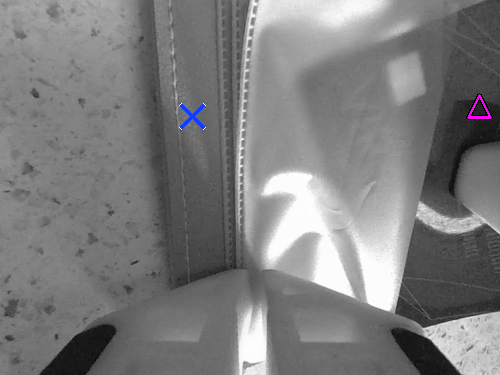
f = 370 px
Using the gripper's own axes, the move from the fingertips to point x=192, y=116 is 1.4 cm left, 4.2 cm up and 1.1 cm forward.
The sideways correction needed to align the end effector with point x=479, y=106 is 6.4 cm right.
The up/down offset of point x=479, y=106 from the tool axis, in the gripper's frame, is 3.8 cm up.
